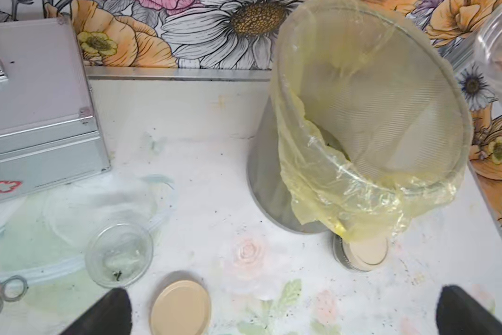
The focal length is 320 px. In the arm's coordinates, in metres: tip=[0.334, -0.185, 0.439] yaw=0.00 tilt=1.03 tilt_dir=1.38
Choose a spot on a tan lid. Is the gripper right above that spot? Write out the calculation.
Tan lid: at (180, 310)
Where the gripper would land: (197, 322)
Offset right in the image ≈ -0.024 m
Offset up in the image ≈ 0.013 m
Image right, in the arm's axes = (cos(yaw), sin(yaw)) = (cos(0.00), sin(0.00)) = (1.000, 0.000)
Image up, in the arm's axes = (-sin(yaw), cos(yaw)) = (0.000, 1.000)
Move = offset right · image right + offset up · image up = -0.024 · (1.000, 0.000) + 0.013 · (0.000, 1.000) = (-0.024, 0.013) m
Target = tip + move = (0.334, -0.185) + (-0.024, 0.013) = (0.310, -0.172) m
Length of the move = √((-0.024)² + 0.013²) = 0.027 m
Lined up (within 0.02 m)? 0.027 ≥ 0.02, so no
